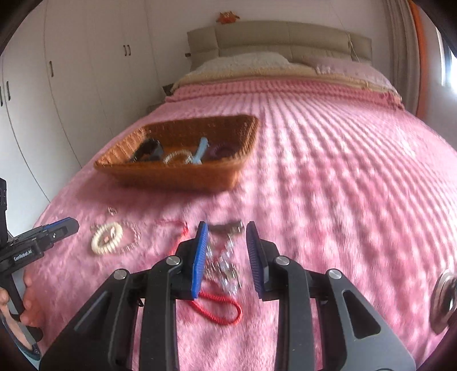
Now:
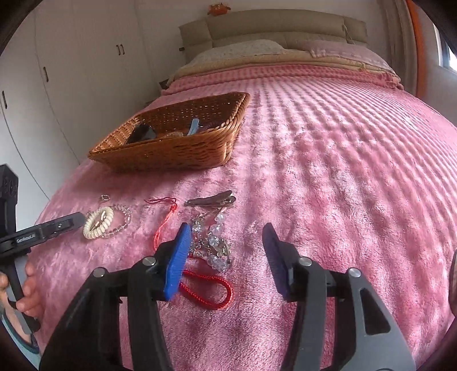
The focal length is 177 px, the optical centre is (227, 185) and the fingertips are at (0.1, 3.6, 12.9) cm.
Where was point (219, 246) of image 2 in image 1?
[229, 271]
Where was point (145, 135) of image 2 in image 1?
[153, 152]
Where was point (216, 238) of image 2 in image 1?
[226, 263]
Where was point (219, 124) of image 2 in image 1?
[230, 150]
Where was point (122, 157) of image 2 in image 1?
[131, 174]
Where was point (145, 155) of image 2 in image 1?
[155, 176]
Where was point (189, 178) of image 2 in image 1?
[198, 201]
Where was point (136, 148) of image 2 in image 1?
[147, 169]
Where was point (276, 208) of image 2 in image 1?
[280, 238]
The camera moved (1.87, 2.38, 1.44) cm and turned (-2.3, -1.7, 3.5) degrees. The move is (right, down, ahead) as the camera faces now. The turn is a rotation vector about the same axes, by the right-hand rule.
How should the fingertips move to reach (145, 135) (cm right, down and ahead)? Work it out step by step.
In image 1: (153, 152)
Lens distortion: too large to triangulate
Estimated depth: about 27.7 cm
Right of the camera: about -14.5 cm
Down from the camera: about -8.8 cm
Offset = (right, down, depth) - fingertips = (-14.5, -8.8, 27.7) - (0.1, 3.6, 12.9) = (-14.6, -12.4, 14.8) cm
Is that point where the fingertips would close? no
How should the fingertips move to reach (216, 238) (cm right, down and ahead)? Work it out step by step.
In image 1: (226, 263)
Lens distortion: small
Without the rotation = (226, 263) rotated by (2.3, 1.7, -3.5) degrees = (236, 254)
Disparity in x = 236 - 216 = 20 px
Pixels from centre = 236 - 227 = 9 px
Depth = (focal length * move right - pixels from centre * move ahead) / disparity = (177 * 1.87 - 9 * 1.44) / 20 = (330.99 - 12.96) / 20 = 318.03 / 20 = 15.9 cm
Right of the camera: about -1.1 cm
Down from the camera: about 4.9 cm
Offset = (right, down, depth) - fingertips = (-1.1, 4.9, 15.9) - (0.1, 3.6, 12.9) = (-1.2, 1.3, 3.0) cm
Is that point where the fingertips would close? no
